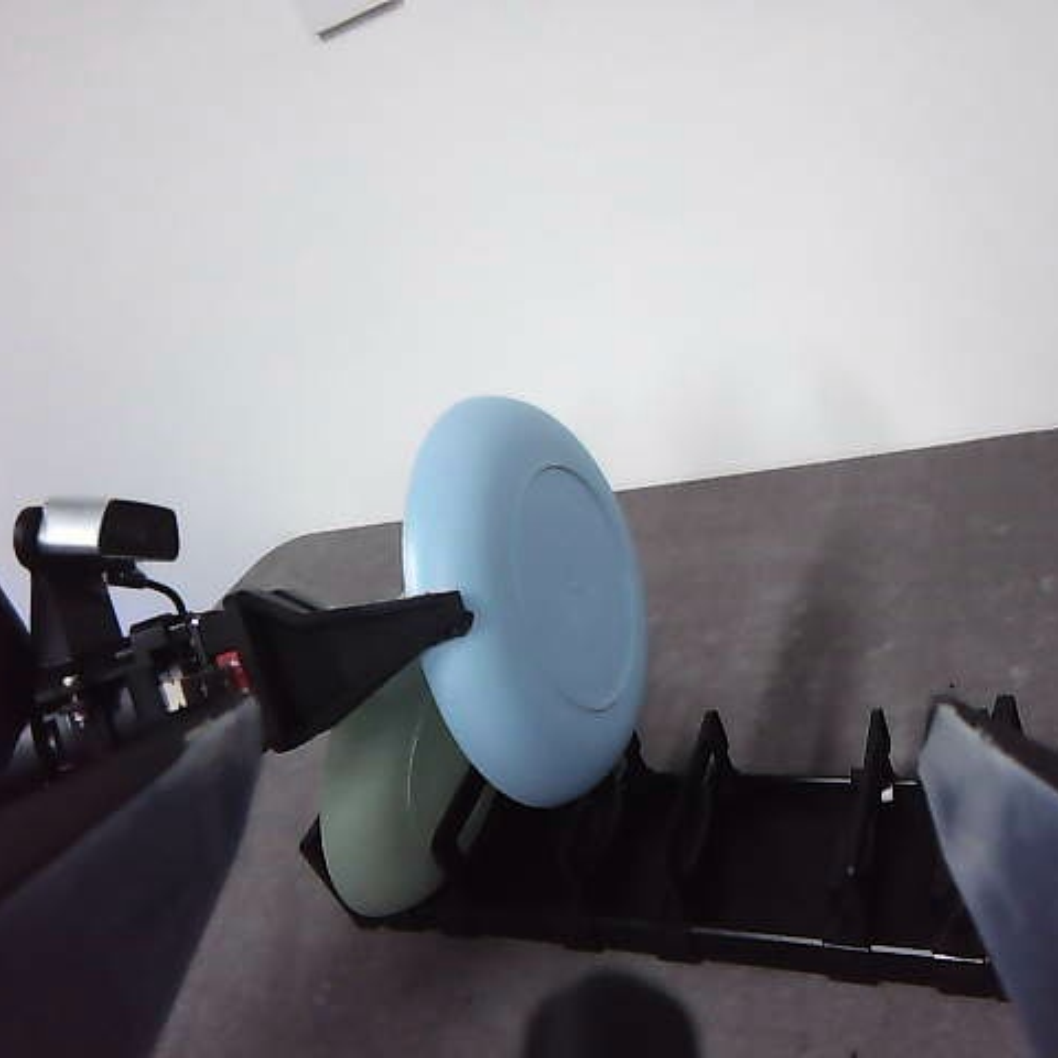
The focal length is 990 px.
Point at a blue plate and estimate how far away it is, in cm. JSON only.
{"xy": [516, 523], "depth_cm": 43.6}
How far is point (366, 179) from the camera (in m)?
0.88
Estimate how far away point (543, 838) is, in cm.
61.2
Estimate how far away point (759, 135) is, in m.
0.76
